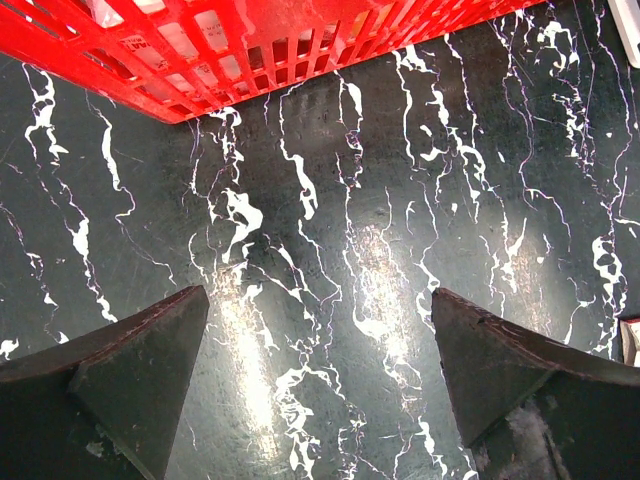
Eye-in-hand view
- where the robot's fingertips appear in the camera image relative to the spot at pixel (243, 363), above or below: above
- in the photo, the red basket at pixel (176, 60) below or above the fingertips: above
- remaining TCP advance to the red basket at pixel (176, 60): 3.9 inches
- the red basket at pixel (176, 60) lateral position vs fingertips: 2.6 inches to the left
